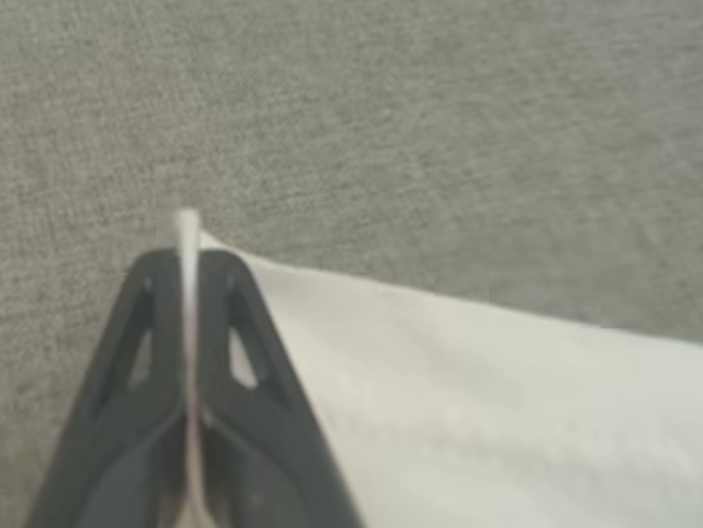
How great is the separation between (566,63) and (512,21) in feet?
0.044

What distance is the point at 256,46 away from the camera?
14.8cm

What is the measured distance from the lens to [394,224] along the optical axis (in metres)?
0.132

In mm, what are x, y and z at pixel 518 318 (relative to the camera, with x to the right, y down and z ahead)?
(23, 8, 128)

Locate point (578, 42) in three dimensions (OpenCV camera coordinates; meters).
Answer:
(0.042, -0.042, 0.165)

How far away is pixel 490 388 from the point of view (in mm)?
123

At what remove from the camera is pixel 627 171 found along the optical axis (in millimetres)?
148

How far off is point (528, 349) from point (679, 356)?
2.2cm

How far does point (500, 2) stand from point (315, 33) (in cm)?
3.9

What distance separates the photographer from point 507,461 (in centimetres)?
11.9

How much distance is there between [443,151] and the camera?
5.59 inches

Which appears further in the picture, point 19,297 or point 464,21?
point 464,21

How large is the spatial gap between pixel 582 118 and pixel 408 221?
0.134 ft

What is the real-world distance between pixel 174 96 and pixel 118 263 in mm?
34

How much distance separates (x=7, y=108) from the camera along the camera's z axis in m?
0.129

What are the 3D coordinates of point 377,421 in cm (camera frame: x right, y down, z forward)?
(0.3, 2.1, 11.7)

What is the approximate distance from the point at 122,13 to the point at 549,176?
3.12 inches

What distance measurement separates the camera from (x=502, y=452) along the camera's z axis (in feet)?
0.391

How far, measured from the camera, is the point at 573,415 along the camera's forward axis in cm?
12.3

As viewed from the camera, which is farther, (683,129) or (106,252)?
(683,129)
